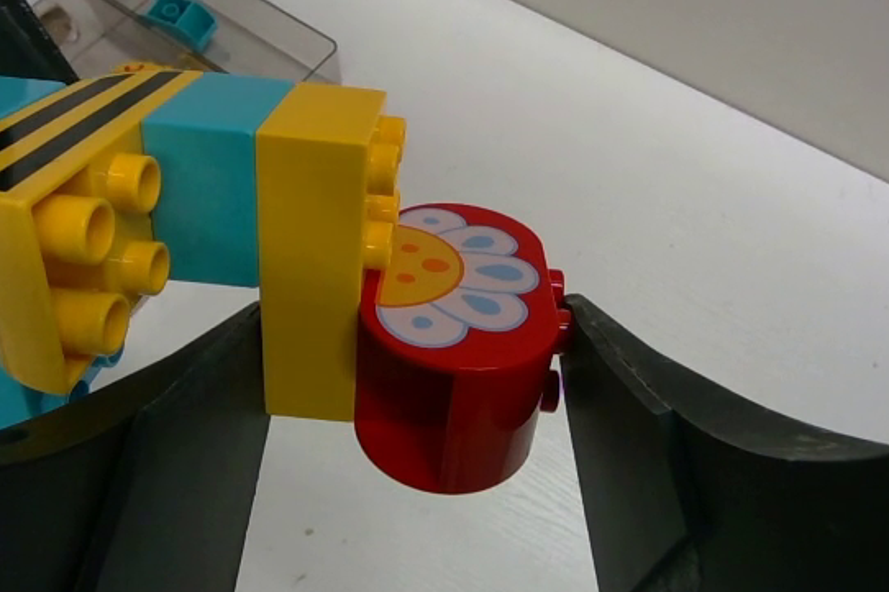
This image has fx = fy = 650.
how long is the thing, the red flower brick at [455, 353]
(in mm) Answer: approximately 65 millimetres
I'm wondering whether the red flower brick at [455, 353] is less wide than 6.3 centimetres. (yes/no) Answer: yes
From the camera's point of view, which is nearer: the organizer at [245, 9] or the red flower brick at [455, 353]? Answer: the red flower brick
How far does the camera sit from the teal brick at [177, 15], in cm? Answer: approximately 56.1 centimetres
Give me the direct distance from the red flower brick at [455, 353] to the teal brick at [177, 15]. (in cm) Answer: approximately 54.4 centimetres
